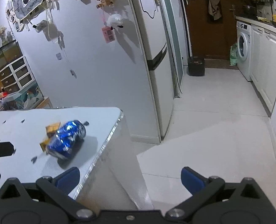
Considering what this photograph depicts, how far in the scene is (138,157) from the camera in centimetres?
124.3

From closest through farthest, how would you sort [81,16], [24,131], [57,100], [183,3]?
[24,131]
[81,16]
[57,100]
[183,3]

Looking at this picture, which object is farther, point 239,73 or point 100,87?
point 239,73

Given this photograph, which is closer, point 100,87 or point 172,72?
point 100,87

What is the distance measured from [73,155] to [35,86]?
1365 mm

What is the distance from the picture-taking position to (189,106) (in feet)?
5.389

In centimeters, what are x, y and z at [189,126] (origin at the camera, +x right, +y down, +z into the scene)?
(47.8, 12.5, 140.7)

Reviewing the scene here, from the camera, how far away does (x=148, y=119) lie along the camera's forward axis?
120.1 cm

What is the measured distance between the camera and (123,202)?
0.430 meters

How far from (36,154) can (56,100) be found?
116.0 cm

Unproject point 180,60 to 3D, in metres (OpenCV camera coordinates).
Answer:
(0.582, -0.711, 2.022)

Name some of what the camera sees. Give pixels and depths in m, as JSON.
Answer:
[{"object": "small black bin", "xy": [196, 65], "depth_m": 2.113}, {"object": "tall fridge", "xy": [155, 57], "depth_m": 0.989}, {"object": "table", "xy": [23, 166], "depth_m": 0.356}, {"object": "washing machine", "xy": [243, 46], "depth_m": 1.756}, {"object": "can", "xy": [66, 138], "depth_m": 0.332}]

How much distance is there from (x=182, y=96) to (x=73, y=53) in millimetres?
1304

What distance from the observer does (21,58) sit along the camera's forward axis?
3.732 feet

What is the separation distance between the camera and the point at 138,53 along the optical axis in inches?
35.31

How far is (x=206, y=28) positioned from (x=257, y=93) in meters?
1.424

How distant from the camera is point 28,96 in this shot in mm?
1251

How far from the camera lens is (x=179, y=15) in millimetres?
2171
